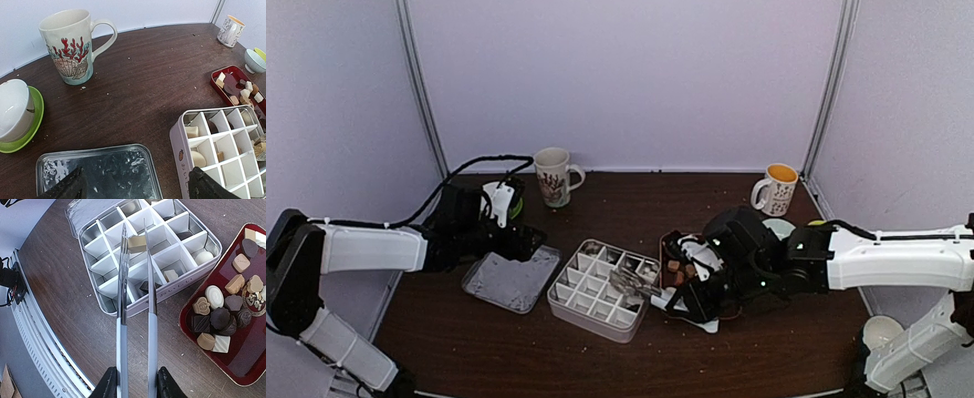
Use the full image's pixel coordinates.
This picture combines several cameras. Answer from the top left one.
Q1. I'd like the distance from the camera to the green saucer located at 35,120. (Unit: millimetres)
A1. The green saucer located at 35,120 sits about 203mm away.

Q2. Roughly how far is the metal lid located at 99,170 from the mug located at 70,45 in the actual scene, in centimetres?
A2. Straight line: 20.0cm.

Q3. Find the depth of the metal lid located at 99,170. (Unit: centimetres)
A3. About 19.2cm.

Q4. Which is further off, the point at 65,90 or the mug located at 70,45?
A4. The point at 65,90, I'd say.

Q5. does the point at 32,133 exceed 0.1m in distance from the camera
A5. yes

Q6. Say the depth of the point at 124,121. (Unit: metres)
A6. Its depth is about 0.246m.

